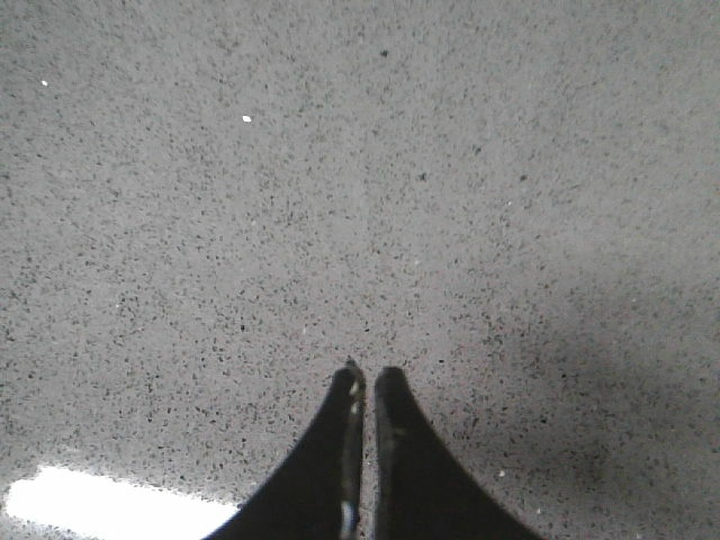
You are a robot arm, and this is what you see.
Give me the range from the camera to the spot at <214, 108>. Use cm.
around 36.1 centimetres
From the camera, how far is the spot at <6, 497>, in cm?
around 29.5 centimetres
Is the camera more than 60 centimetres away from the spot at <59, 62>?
no
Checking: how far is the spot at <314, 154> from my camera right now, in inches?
around 13.7 inches
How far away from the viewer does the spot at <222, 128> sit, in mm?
around 356 millimetres
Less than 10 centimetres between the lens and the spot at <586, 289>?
no
